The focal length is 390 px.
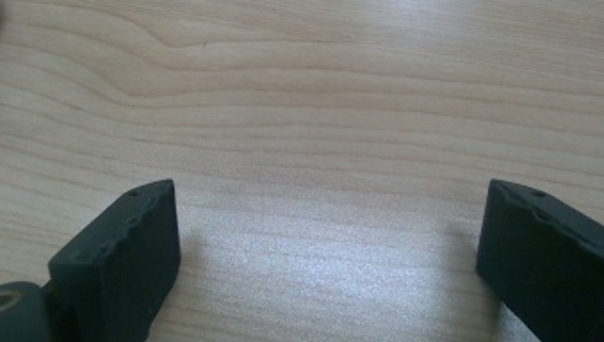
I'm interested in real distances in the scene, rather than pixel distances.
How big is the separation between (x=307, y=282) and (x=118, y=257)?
0.171ft

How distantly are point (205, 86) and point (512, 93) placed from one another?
0.106m

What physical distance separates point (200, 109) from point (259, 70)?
26 mm

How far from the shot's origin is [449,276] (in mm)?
104

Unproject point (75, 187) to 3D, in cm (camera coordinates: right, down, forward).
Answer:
(-6.8, 0.5, 11.4)

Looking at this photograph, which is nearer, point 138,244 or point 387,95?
point 138,244

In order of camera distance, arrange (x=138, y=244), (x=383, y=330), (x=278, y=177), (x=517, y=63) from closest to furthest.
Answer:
(x=138, y=244) < (x=383, y=330) < (x=278, y=177) < (x=517, y=63)

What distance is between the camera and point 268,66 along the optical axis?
13.9cm

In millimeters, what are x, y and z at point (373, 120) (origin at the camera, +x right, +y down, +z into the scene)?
(23, -17, 128)

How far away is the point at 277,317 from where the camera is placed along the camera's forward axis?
9.8 centimetres

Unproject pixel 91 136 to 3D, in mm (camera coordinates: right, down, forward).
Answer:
(-68, -11, 123)

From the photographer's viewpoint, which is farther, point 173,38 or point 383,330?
point 173,38

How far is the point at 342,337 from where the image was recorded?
96mm

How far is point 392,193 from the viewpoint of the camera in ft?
0.379

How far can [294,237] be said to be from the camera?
10.8 cm

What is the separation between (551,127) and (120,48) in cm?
15.3

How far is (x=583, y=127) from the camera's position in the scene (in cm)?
12.9

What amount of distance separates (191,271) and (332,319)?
0.039m

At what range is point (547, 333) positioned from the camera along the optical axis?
0.072 metres

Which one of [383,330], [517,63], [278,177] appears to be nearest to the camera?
[383,330]

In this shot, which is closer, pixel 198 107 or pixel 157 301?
pixel 157 301

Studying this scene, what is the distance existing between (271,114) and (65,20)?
9.4 cm

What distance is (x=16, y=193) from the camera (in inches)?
4.46
